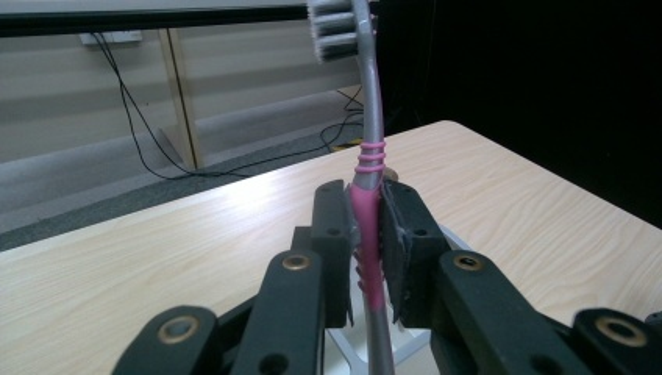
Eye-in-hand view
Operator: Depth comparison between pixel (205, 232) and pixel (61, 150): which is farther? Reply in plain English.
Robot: Pixel (61, 150) is further.
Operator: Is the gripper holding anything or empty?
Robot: The gripper is closed around an object, so it isn't empty.
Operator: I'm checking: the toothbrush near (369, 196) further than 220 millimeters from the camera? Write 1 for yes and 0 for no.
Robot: 0
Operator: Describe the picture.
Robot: A black two-fingered gripper holds a grey and pink toothbrush upright over a light wooden table, with black cables on the floor behind.
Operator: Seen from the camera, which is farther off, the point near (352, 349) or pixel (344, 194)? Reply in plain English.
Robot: The point near (352, 349).
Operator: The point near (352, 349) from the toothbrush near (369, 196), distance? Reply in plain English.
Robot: I get 113 millimeters.
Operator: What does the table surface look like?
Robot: It is a light wood-grain tabletop with a rounded corner.
